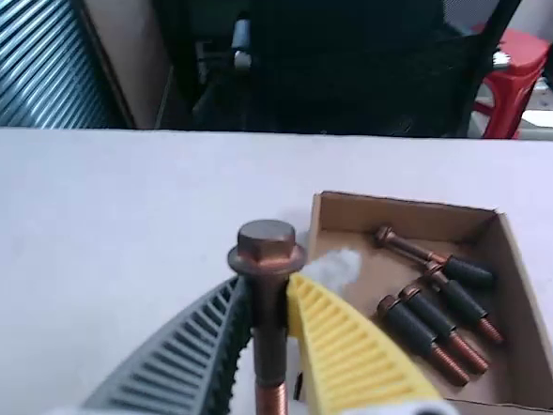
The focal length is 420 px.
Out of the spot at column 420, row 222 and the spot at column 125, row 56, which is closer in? The spot at column 420, row 222.
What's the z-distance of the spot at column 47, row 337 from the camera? ~0.312 metres.
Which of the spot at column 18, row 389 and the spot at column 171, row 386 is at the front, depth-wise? The spot at column 171, row 386.
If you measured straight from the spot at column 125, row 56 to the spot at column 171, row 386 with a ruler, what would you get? ~1.578 metres.
